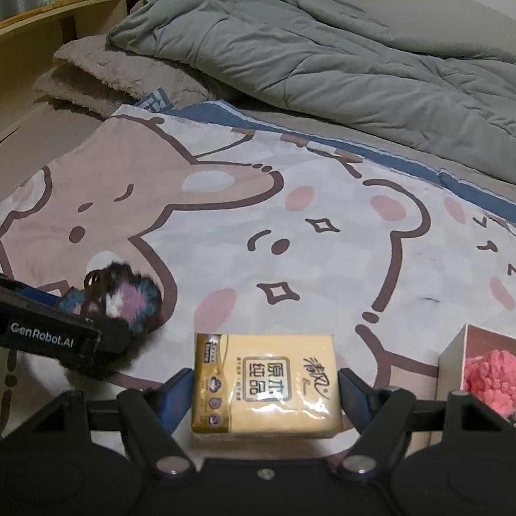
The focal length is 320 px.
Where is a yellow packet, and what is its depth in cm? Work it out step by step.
Location: (258, 387)
Edge pixels: (194, 385), (337, 387)
Apparent size = √((337 - 194)² + (387 - 385)²) = 143 px
Real size ≈ 6.3 cm
Depth = focal length × real size / apparent size = 320 × 6.3 / 143 = 14.1 cm
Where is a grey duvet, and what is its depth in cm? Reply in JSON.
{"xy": [468, 104], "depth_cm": 45.9}
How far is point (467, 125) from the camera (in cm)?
45.8
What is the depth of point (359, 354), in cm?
23.8
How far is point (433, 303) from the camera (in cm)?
27.2
